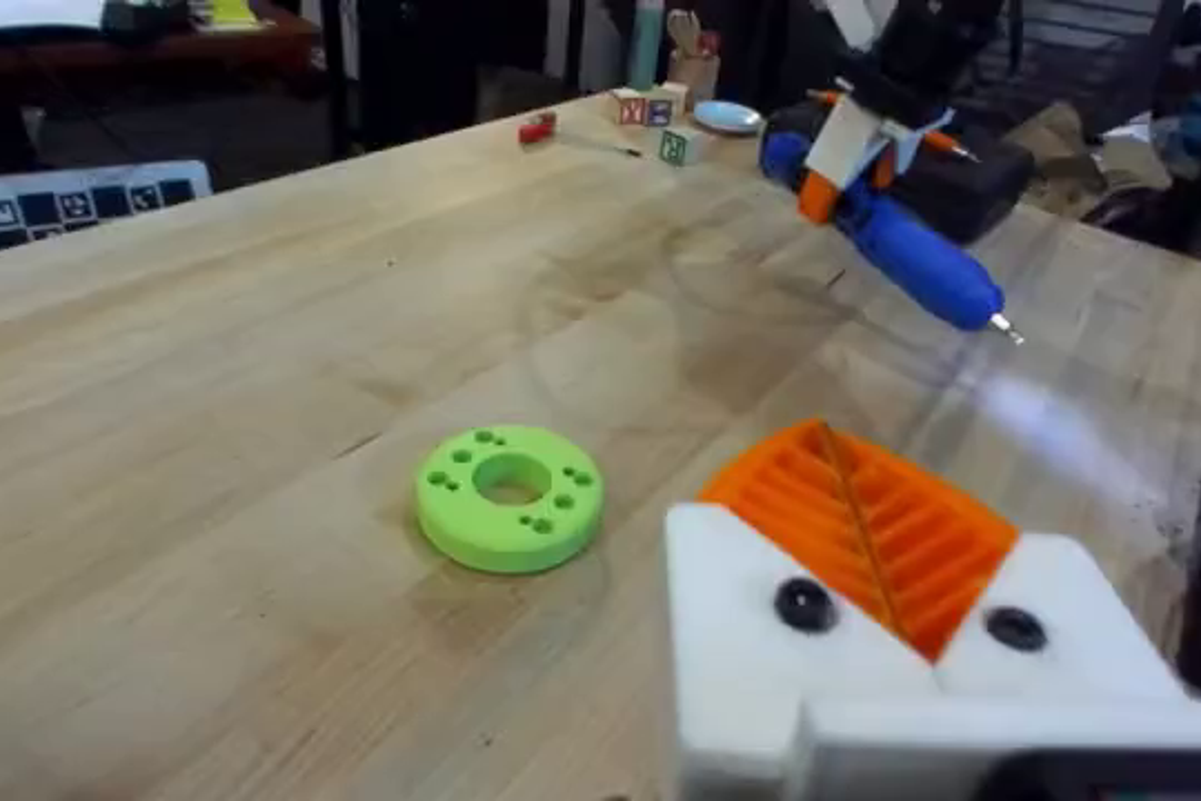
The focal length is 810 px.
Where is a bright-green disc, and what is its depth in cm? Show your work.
Location: (505, 481)
Edge pixels: (417, 499), (601, 499)
Size in pixels = 601 - 417 = 184 px
True size ~ 8.5 cm
Depth = focal length * true size / size in pixels = 810 * 8.5 / 184 = 37.4 cm
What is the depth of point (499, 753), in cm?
29.7
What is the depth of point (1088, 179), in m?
1.46
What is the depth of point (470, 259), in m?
0.60
